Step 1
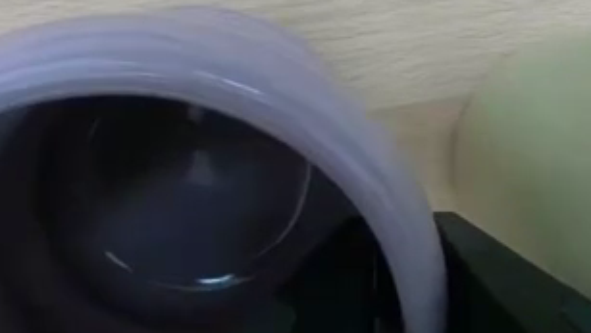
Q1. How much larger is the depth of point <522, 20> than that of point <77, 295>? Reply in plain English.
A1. The front-to-back separation from point <77, 295> back to point <522, 20> is 2.7 cm.

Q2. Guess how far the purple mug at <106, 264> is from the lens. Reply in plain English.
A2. Along the camera's viewing axis, the purple mug at <106, 264> is 15.9 cm out.

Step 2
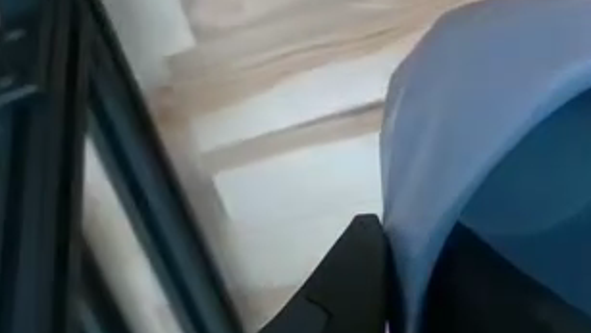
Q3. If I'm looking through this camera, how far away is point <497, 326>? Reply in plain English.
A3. Seen from the camera, point <497, 326> lies at a depth of 6.5 cm.

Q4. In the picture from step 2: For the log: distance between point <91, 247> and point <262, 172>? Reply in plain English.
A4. The Euclidean distance from point <91, 247> to point <262, 172> measures 9.0 cm.

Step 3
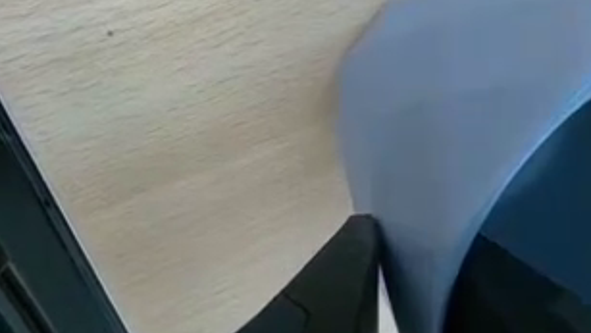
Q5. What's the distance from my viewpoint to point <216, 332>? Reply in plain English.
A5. Along the camera's viewing axis, point <216, 332> is 19.2 cm out.

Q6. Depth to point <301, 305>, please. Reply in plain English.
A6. Measured from the camera, point <301, 305> is 7.2 cm away.

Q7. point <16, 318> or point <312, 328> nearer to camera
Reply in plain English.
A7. Between point <16, 318> and point <312, 328>, the lens is nearest to point <312, 328>.

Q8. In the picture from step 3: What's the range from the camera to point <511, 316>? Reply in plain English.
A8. The camera is separated from point <511, 316> by 6.7 cm.

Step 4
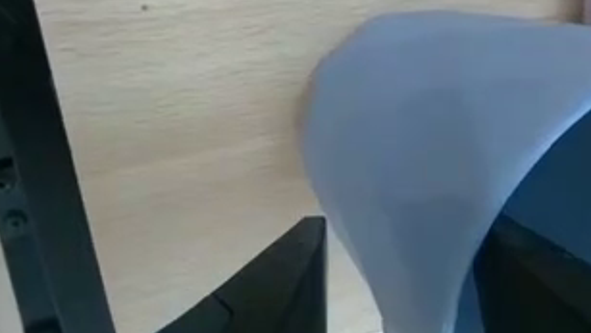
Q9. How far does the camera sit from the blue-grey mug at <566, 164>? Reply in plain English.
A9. The blue-grey mug at <566, 164> lies at roughly 15.9 cm from the camera.

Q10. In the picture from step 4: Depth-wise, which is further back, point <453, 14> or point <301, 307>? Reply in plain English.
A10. Depth comparison of point <453, 14> and point <301, 307>: the farther is point <453, 14>.

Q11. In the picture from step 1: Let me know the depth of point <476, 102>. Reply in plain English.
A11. The estimated depth of point <476, 102> from the camera is 17.0 cm.

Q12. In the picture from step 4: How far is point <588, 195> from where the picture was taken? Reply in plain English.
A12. The z-distance from the camera to point <588, 195> is 15.4 cm.

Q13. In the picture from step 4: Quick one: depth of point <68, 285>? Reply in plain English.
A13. Point <68, 285> sits 14.6 cm from the camera.

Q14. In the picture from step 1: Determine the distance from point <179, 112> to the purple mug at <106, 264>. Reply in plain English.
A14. Going straight from point <179, 112> to the purple mug at <106, 264> covers 4.2 cm.

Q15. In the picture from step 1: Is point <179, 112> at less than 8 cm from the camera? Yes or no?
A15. No.

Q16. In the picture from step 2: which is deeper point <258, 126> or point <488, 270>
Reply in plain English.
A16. Ranking point <258, 126> and point <488, 270> by depth, the farther comes out as point <258, 126>.

